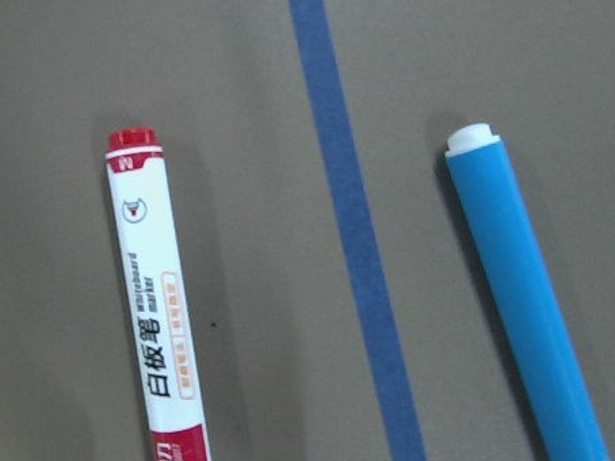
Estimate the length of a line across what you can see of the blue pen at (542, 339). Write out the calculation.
Physical size ~ 1.5 cm
Opposite edges: (511, 350), (567, 331)
Size in pixels = sqrt((567 - 511)**2 + (350 - 331)**2) = 59 px
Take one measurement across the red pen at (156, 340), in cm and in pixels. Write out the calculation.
Physical size ~ 1.5 cm
Opposite edges: (136, 344), (191, 335)
Size in pixels = sqrt((191 - 136)**2 + (344 - 335)**2) = 56 px
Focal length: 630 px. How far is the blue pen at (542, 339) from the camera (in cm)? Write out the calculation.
Distance = focal length * physical size / size in pixels = 630 * 1.5 / 59 = 16.0 cm
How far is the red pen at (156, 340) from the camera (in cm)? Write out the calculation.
Distance = focal length * physical size / size in pixels = 630 * 1.5 / 56 = 16.9 cm
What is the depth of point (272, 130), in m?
0.18
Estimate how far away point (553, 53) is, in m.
0.18
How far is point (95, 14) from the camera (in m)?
0.18
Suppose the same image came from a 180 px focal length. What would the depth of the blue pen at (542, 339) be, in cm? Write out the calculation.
Distance = focal length * physical size / size in pixels = 180 * 1.5 / 59 = 4.6 cm
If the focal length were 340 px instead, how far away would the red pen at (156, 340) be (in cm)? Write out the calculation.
Distance = focal length * physical size / size in pixels = 340 * 1.5 / 56 = 9.1 cm
